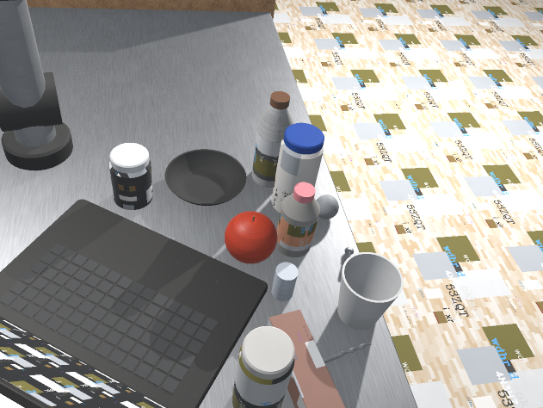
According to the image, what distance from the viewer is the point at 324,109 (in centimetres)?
219.7

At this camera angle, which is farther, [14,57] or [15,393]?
[14,57]

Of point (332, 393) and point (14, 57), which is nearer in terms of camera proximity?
point (332, 393)

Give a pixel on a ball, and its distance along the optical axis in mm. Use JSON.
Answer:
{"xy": [328, 206], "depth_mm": 843}

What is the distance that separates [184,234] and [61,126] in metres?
0.30

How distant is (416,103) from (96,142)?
169.2 centimetres

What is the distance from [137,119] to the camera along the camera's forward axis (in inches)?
39.15

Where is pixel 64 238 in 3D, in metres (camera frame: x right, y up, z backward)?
(-0.301, -0.049, -0.766)

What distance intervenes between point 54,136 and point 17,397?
54.2 centimetres

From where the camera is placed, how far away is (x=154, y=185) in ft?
2.88

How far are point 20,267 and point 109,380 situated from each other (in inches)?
8.90

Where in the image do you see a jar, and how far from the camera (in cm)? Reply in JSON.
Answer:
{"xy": [297, 160], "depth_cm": 77.3}

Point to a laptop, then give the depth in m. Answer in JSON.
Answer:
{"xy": [99, 329], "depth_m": 0.671}

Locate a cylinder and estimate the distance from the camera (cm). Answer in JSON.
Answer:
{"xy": [284, 281], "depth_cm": 71.7}

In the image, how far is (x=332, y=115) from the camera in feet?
7.13

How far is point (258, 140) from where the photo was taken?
2.802ft

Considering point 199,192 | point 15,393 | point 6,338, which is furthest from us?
point 199,192

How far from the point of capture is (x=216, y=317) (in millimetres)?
705

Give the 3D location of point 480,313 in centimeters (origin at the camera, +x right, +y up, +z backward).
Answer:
(61.3, -32.1, -156.9)

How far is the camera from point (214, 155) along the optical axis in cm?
91.5

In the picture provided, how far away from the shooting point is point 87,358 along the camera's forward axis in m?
0.64
